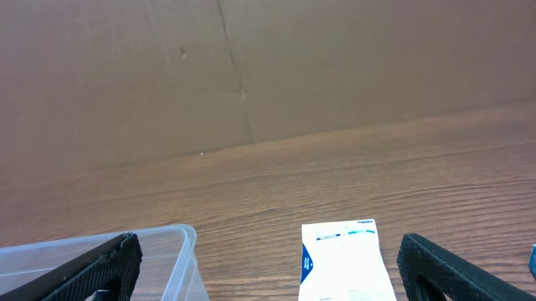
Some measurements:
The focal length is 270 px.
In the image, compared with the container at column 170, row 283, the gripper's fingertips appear higher.
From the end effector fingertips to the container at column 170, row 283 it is 139 mm.
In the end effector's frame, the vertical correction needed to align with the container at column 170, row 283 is 100 mm down.
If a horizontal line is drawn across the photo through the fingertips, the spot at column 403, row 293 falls below it.
